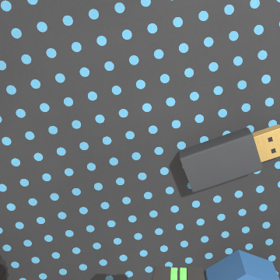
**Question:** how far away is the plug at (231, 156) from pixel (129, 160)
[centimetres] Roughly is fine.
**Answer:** 4 cm

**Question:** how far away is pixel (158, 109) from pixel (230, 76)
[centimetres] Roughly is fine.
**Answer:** 3 cm

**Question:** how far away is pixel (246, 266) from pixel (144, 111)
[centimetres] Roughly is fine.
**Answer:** 8 cm

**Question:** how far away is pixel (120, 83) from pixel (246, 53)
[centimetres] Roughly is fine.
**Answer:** 5 cm

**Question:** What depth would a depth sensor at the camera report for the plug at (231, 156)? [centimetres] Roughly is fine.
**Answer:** 16 cm

